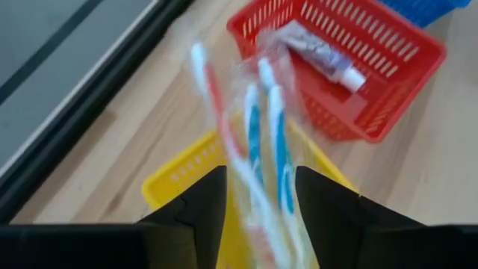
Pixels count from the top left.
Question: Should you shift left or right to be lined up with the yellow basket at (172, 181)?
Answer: left

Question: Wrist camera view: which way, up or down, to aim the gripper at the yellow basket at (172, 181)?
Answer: down

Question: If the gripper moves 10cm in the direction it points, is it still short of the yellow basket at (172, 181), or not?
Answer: nope

